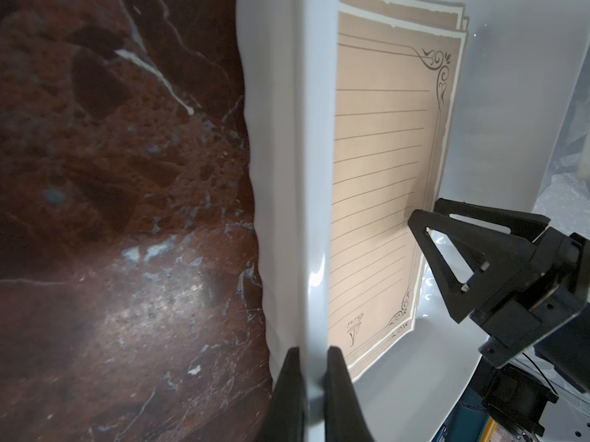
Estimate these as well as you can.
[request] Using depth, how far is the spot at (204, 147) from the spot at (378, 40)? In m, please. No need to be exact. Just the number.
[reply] 0.11
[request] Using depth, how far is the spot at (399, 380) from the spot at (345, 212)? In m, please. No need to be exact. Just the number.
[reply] 0.21
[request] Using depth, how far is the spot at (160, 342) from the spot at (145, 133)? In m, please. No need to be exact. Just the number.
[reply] 0.09
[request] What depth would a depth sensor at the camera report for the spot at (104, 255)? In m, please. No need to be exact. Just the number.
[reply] 0.10
